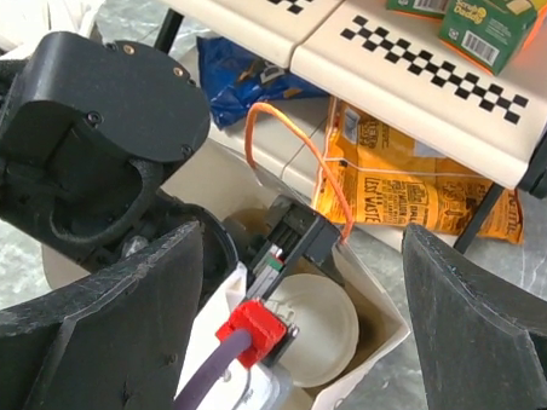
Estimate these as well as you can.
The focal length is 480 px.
[request] Of the two, point (119, 393) and point (9, 255), which one is farther back?
[reply] point (9, 255)
[request] Which is closer: point (458, 196), point (0, 324)?
[reply] point (0, 324)
[request] Give me the range from the camera to point (545, 220). (in m)
[reply] approx. 0.611 m
[request] Tell me the distance from the viewpoint to point (62, 131). (in m)
[reply] approx. 0.183 m
[request] Looking at this photo, what's the depth of point (500, 84)? (in m)
[reply] approx. 0.422 m
